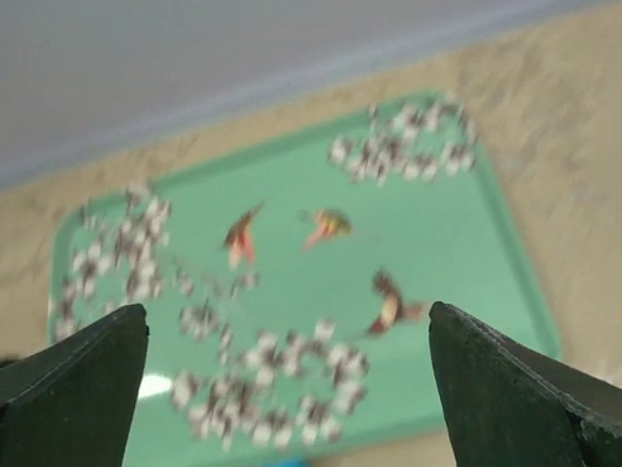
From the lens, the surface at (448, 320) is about 135 millimetres away.
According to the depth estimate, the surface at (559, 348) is 407 millimetres from the camera.
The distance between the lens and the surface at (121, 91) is 597 millimetres.
